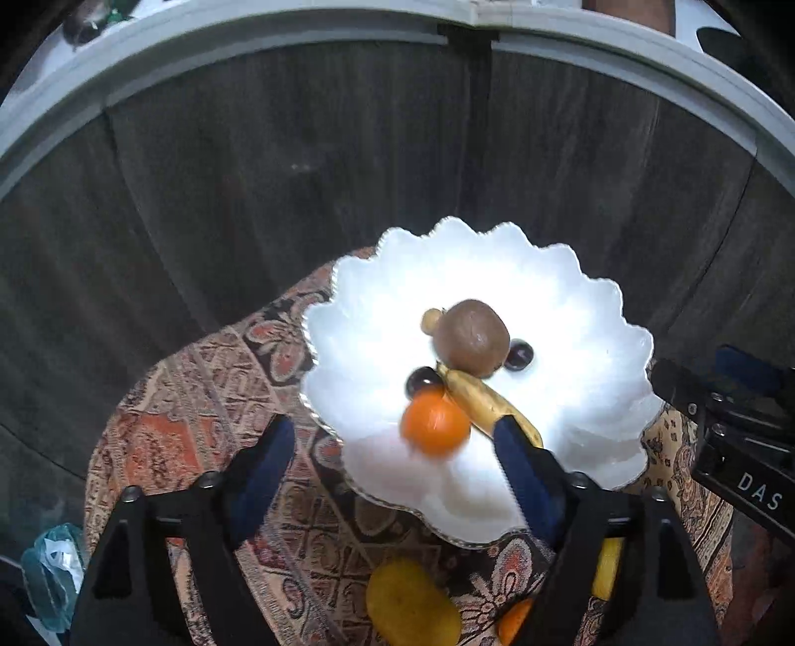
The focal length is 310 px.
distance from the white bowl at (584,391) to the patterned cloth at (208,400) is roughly 33.9 centimetres
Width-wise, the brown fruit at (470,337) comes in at 5.6 centimetres.
